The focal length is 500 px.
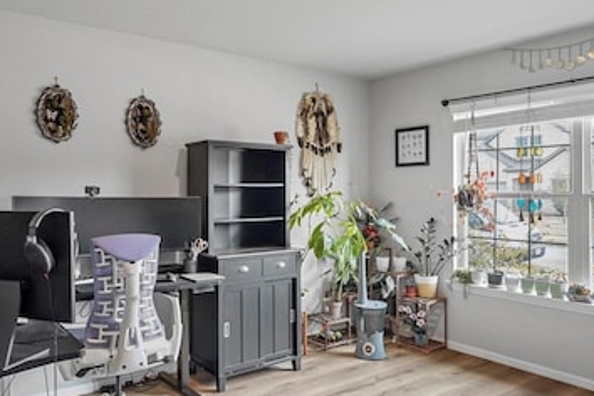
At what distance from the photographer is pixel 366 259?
15.2ft

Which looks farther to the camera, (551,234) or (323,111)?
(323,111)

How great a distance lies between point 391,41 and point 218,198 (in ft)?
5.78

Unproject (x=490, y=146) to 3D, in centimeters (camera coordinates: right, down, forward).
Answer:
(156, -42, 426)

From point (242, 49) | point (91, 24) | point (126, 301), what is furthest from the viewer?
point (242, 49)

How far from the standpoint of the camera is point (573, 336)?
12.0ft

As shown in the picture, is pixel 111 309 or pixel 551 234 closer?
pixel 111 309

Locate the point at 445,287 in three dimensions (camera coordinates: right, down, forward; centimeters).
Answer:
(125, 76, 446)

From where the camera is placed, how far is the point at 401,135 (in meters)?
4.75

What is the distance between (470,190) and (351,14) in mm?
1817

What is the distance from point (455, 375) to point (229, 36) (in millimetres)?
2925

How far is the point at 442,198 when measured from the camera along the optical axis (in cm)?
445

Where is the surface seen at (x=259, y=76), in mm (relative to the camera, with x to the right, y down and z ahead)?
(-327, -1022, 4180)

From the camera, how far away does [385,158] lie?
16.1 feet

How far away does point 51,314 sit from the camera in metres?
1.48

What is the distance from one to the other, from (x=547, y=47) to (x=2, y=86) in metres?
3.69

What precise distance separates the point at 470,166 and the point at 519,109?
23.3 inches

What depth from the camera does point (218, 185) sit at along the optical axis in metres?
3.82

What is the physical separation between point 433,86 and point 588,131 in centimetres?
127

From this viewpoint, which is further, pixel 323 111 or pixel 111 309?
pixel 323 111

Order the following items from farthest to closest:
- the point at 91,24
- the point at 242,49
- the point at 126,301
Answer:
the point at 242,49 > the point at 91,24 > the point at 126,301

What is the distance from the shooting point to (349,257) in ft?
13.6

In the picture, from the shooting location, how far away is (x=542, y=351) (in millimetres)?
3827
